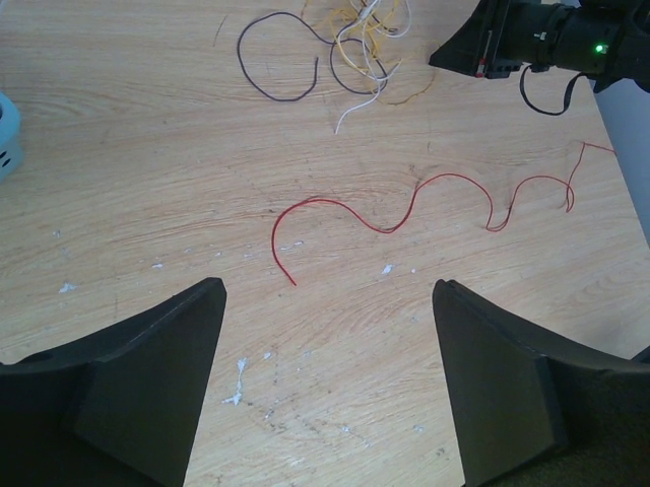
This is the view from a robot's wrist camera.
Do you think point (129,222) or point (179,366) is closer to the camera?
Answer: point (179,366)
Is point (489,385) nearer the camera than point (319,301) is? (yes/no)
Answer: yes
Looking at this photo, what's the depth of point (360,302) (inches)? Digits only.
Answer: 16.3
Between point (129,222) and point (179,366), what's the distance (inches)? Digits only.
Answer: 10.4
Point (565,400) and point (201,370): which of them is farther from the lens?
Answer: point (201,370)
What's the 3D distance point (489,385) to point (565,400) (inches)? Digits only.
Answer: 1.3
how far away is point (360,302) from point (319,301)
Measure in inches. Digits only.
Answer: 1.8
